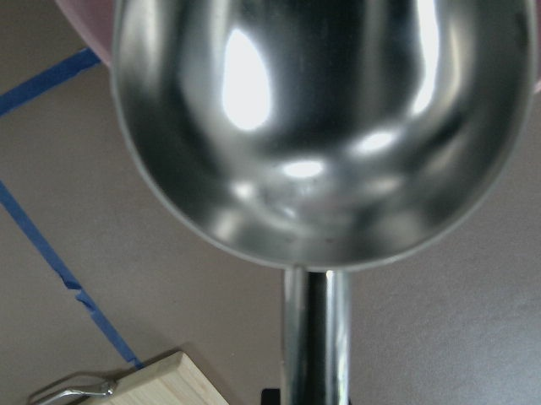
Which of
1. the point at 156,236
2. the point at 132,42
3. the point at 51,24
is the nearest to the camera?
the point at 132,42

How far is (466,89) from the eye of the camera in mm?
113

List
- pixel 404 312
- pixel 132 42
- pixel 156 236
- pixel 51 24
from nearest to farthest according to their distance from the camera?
pixel 132 42 → pixel 51 24 → pixel 156 236 → pixel 404 312

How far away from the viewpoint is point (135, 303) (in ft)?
0.926

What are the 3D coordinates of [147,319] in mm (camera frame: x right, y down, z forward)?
(-91, 87, 287)

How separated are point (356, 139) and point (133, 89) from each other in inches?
2.54

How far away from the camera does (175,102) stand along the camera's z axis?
0.355ft

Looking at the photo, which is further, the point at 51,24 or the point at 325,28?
the point at 51,24

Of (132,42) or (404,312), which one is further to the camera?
(404,312)

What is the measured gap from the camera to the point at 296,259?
0.102 m

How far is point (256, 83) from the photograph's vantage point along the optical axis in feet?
0.377

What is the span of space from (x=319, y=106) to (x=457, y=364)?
0.272m

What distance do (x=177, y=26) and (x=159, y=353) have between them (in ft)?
0.859

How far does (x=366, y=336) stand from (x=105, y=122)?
0.232 meters

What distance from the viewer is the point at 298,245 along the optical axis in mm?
106

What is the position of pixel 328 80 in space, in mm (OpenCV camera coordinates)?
(17, -36, 115)

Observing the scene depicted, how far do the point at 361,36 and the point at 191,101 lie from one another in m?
0.053

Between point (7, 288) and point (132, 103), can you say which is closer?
point (132, 103)

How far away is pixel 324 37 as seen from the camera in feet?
0.373

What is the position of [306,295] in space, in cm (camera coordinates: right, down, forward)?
(0.9, 2.4, 10.0)

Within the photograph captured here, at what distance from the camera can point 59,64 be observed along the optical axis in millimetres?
220

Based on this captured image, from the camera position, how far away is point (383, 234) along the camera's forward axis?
109 millimetres
